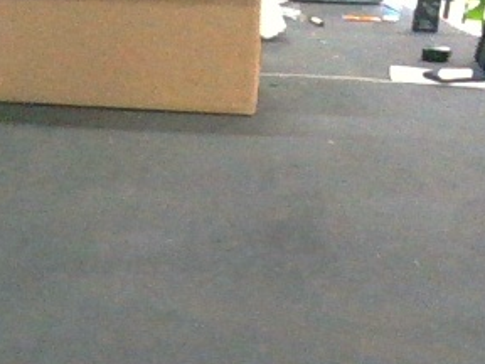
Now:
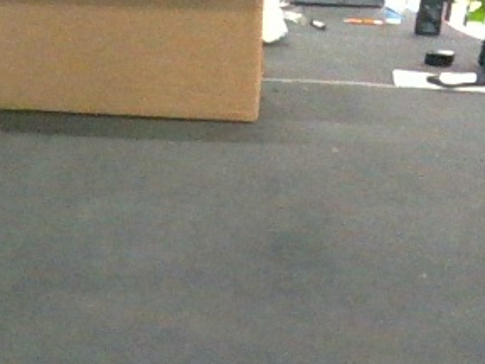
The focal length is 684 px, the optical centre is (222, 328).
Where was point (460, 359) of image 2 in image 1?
[449, 340]
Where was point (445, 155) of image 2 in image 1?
[439, 148]
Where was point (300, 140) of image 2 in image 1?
[297, 133]
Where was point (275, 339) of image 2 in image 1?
[270, 320]
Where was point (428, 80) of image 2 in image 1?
[424, 75]
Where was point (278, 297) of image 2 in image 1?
[274, 281]
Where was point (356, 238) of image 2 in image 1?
[350, 226]
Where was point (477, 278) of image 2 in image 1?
[468, 264]
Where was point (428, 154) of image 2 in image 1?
[423, 146]
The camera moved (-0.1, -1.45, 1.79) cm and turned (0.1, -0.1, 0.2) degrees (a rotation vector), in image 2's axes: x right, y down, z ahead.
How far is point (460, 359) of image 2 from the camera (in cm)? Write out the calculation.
Match in image 1: (449, 340)
Lens distortion: small
Corrected for the turn = (449, 340) rotated by (-0.1, 0.1, -0.2) degrees = (450, 340)
Parallax in y = 340 - 359 = -19 px
Pixels from centre = 340 - 328 = 12 px
Depth = (focal length · move down - pixels from centre · move ahead) / parallax = (684 · (-1.45) - 12 · 1.79) / (-19) = (-991.8 - 21.48) / (-19) = -1013.28 / (-19) = 53.3 cm
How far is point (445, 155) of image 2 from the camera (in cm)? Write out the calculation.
Match in image 1: (439, 148)
Lens distortion: small
Corrected for the turn = (439, 148) rotated by (-0.1, 0.1, -0.2) degrees = (440, 148)
Parallax in y = 148 - 155 = -7 px, too small to triangulate
Depth by eye ≈ 101.9 cm
